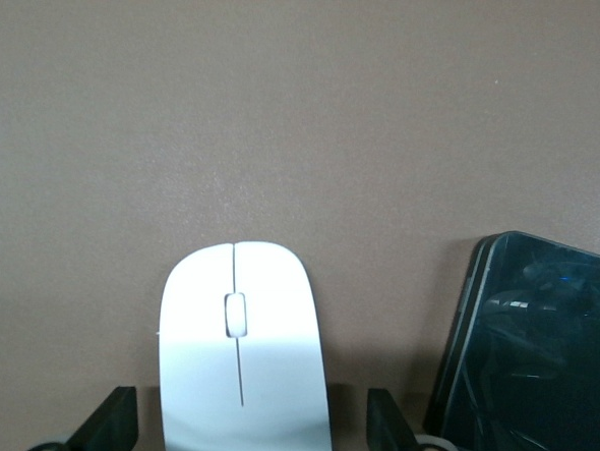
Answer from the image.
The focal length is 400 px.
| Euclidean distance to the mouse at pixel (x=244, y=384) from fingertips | 1.4 inches. |
